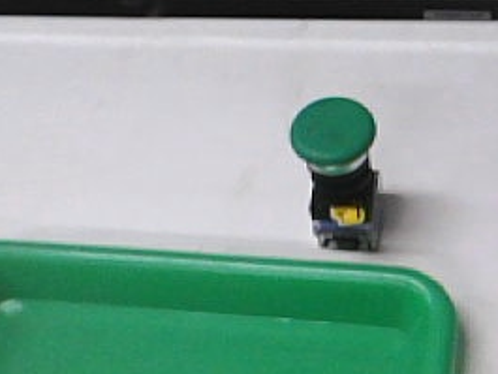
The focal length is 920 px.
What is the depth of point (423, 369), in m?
0.397
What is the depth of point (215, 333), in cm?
44.2
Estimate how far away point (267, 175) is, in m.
0.492
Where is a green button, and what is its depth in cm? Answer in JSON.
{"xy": [335, 128], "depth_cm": 40.3}
